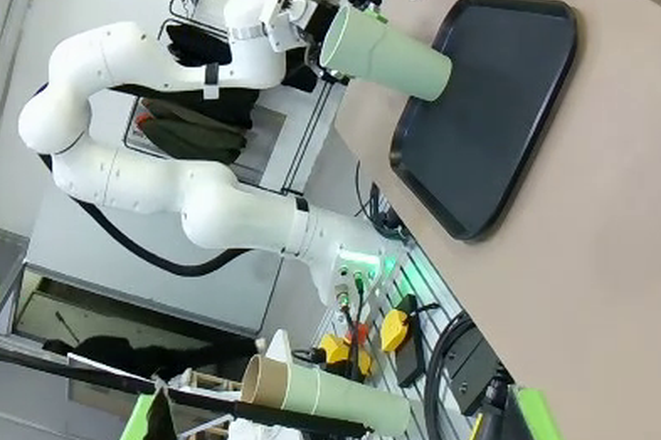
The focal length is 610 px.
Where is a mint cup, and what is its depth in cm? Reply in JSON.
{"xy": [364, 47], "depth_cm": 72.4}
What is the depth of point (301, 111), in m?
4.487
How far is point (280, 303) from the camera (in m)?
4.593
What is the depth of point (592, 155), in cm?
46.6
